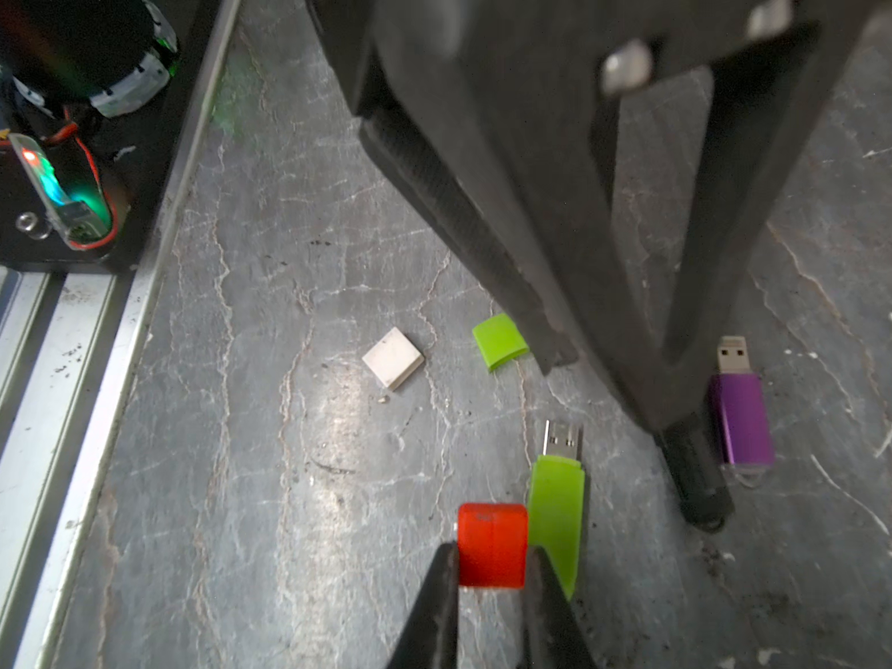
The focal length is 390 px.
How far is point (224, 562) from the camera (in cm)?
13.6
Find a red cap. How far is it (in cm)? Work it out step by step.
Location: (493, 547)
Opposite edges: (457, 546), (528, 546)
Apparent size = 528 - 457 = 71 px
Physical size: about 1.7 cm
Distance from the camera = focal length * physical size / apparent size = 390 * 1.7 / 71 = 9.3 cm
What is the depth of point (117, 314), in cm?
16.4
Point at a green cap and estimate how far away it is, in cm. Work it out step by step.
Location: (502, 341)
Opposite edges: (487, 320), (509, 360)
Apparent size = sqrt((509 - 487)^2 + (360 - 320)^2) = 46 px
Physical size: about 1.8 cm
Distance from the camera = focal length * physical size / apparent size = 390 * 1.8 / 46 = 15.3 cm
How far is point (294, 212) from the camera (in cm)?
17.5
